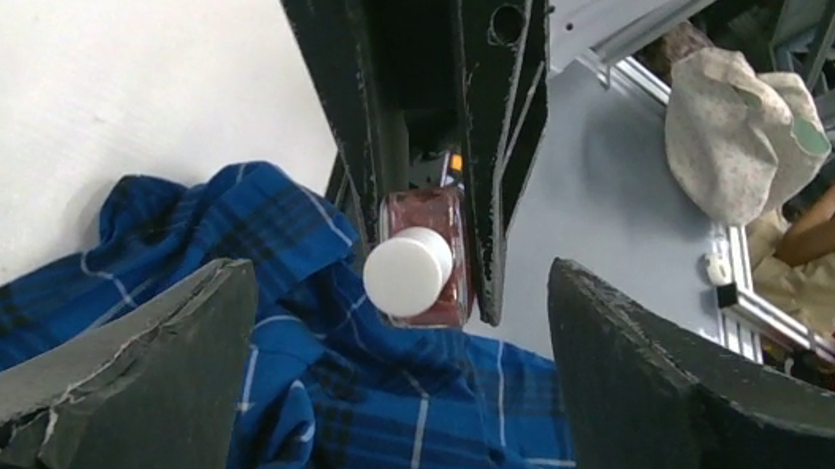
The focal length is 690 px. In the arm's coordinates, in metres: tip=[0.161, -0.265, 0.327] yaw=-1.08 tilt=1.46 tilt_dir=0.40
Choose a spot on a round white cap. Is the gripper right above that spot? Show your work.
Round white cap: at (407, 266)
Spot straight below the gripper: (397, 275)
Error right in the image ≈ -0.001 m
Error up in the image ≈ 0.000 m
Image right, in the arm's axes = (cos(yaw), sin(yaw)) = (cos(-1.08), sin(-1.08)) = (0.471, -0.882)
Image up, in the arm's axes = (-sin(yaw), cos(yaw)) = (0.882, 0.471)
Move = error right * image right + error up * image up = -0.001 * (0.471, -0.882) + 0.000 * (0.882, 0.471) = (0.000, 0.001) m
New position = tip + move = (0.161, -0.265) + (0.000, 0.001) = (0.161, -0.264) m
Distance to move = sqrt(0.000^2 + 0.001^2) = 0.001 m
Lined up (within 0.02 m)? 0.001 < 0.02, so yes
